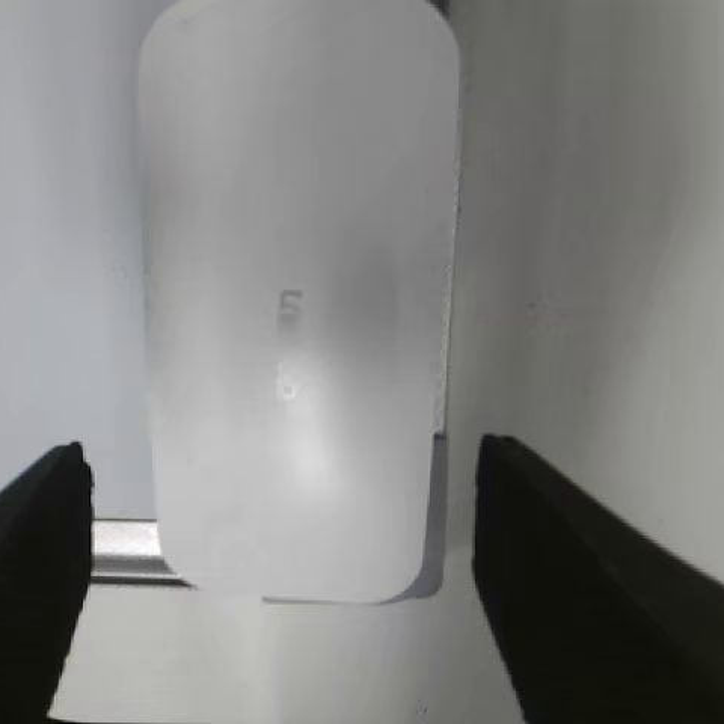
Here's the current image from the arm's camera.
[INFO] horizontal and vertical fingertip correction for the eraser near (291,302): Right: 3 mm, then up: 17 mm.
[INFO] distance camera to the eraser near (291,302): 150 mm.
